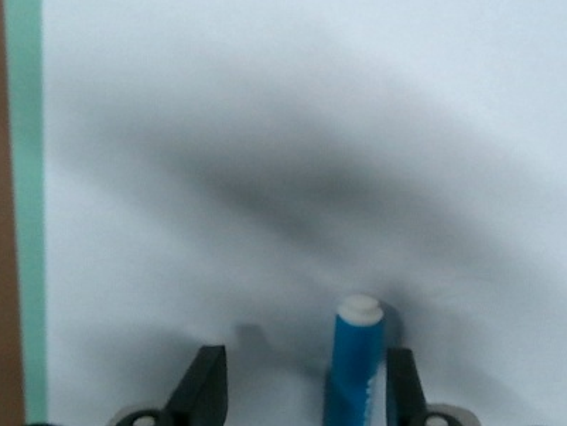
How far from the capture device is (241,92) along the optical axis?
175mm

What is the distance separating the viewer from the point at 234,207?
18.4 centimetres

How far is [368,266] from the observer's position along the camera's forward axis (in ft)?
0.602

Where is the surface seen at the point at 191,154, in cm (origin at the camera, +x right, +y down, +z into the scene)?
(-2.9, -1.9, 18.1)

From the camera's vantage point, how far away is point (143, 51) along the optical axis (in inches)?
6.91

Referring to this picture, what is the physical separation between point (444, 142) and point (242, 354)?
10.0cm

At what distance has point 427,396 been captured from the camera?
0.630 ft

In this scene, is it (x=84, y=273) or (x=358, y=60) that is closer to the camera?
(x=358, y=60)

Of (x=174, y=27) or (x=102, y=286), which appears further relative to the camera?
(x=102, y=286)

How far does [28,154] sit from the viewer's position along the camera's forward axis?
0.187 metres

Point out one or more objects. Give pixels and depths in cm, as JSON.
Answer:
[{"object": "blue marker", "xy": [351, 406], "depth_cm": 18.3}]

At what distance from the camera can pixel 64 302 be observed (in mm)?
197

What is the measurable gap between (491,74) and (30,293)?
6.71 inches

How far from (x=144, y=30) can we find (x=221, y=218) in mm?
64

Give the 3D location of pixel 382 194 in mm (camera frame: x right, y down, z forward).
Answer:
(33, -6, 178)

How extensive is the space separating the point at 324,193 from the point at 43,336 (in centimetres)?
11.0

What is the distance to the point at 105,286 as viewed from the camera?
0.194 m
